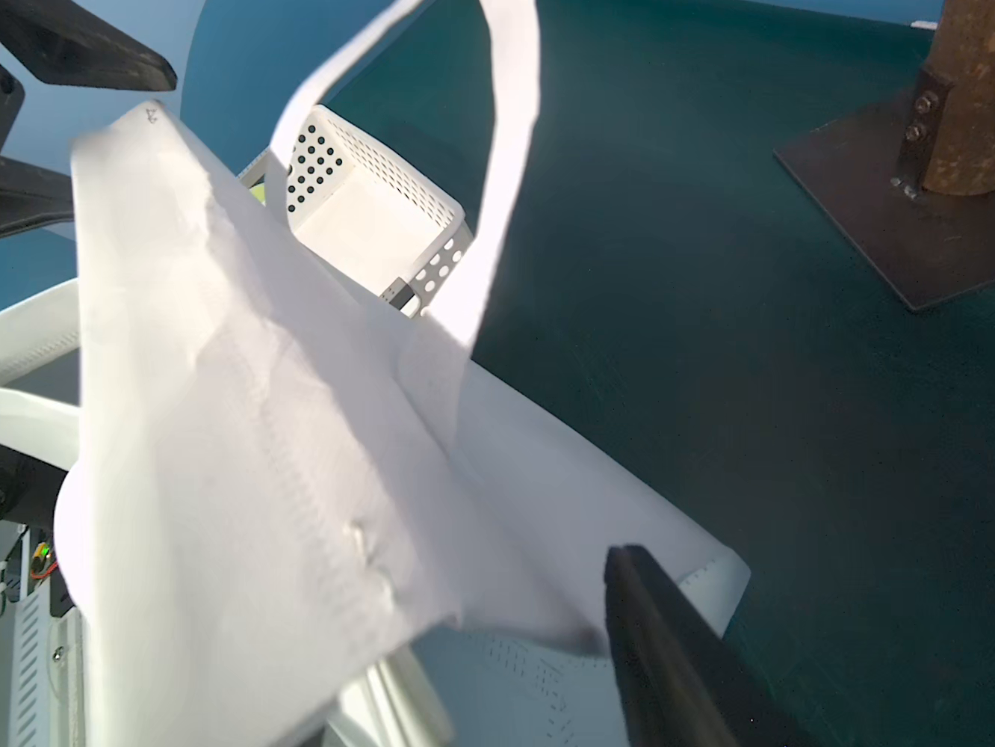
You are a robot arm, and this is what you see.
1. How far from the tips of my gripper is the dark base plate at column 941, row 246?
~35.0 cm
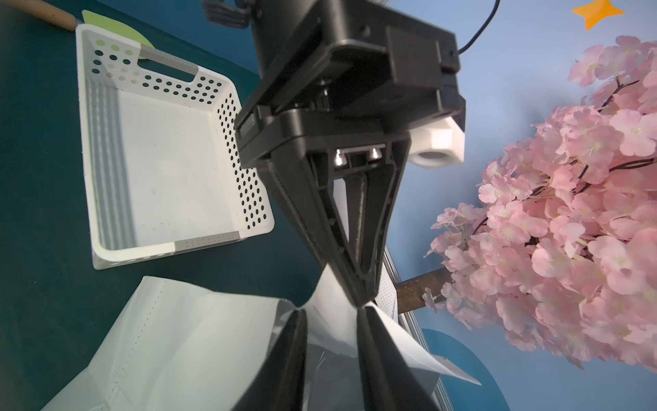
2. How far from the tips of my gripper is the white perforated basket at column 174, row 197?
~37.1 cm
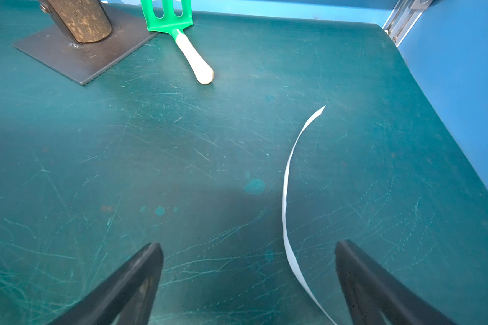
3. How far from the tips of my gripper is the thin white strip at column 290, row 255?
~7.2 cm
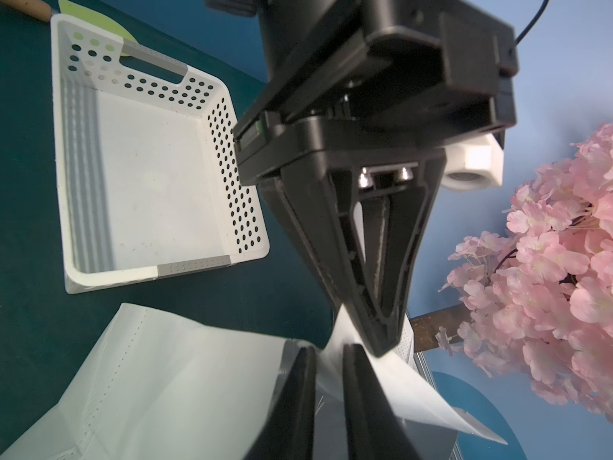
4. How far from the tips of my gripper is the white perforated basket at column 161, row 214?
~36.3 cm
